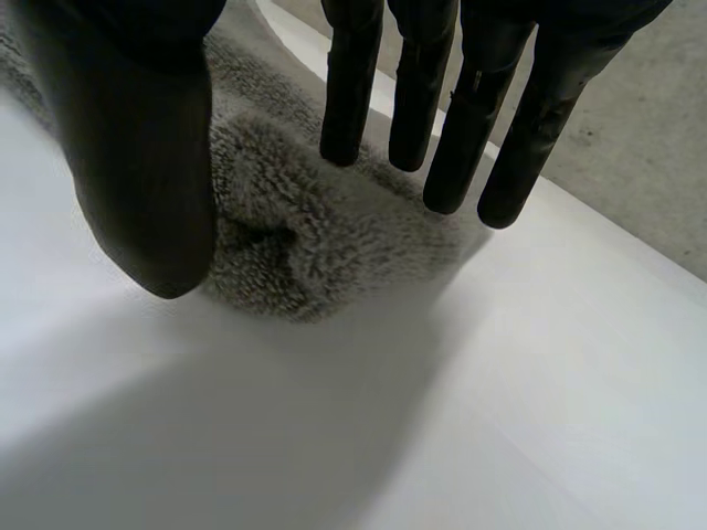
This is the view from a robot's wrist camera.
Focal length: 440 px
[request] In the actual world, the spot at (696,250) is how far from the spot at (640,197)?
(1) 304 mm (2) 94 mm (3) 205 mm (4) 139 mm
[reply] 2
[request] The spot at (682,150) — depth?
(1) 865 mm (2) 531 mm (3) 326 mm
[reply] 2
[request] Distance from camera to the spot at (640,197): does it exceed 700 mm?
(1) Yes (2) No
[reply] 2
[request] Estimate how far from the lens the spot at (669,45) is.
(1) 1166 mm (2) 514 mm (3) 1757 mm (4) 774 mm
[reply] 2
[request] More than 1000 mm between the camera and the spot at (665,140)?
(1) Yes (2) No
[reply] 2
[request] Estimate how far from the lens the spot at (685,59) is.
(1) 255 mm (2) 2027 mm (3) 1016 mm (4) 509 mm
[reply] 4
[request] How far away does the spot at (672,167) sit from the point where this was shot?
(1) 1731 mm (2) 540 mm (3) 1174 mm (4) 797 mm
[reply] 2
